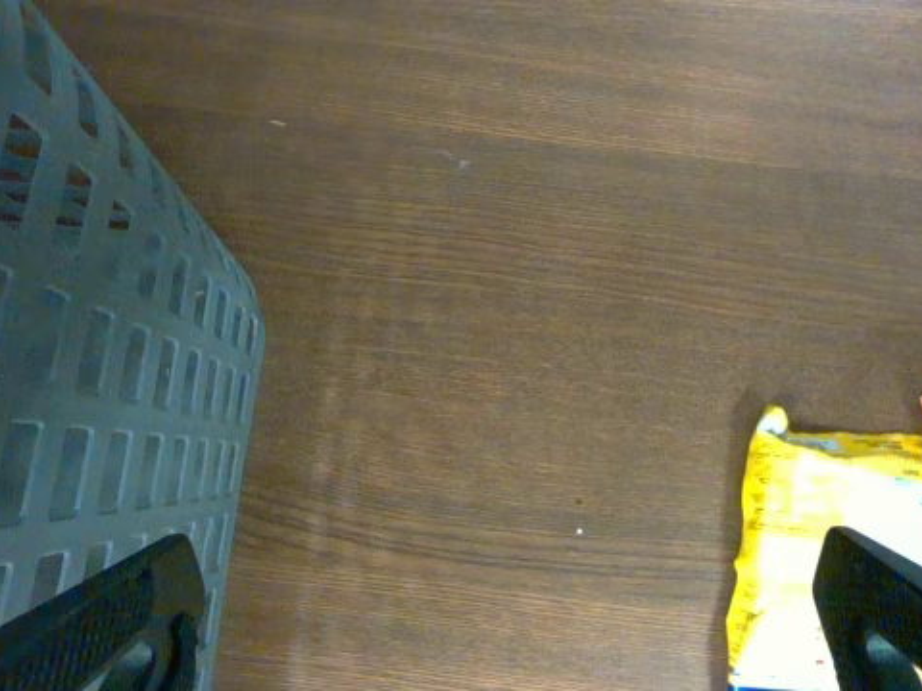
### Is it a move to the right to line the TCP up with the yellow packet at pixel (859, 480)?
yep

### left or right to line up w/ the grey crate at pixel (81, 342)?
left

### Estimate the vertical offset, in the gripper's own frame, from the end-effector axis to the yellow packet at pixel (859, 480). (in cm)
down: 14.6cm

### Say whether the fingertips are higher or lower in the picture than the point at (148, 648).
higher

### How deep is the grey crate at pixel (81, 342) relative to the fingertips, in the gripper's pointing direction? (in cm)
10.4cm

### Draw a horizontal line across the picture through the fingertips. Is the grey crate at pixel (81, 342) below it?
nope

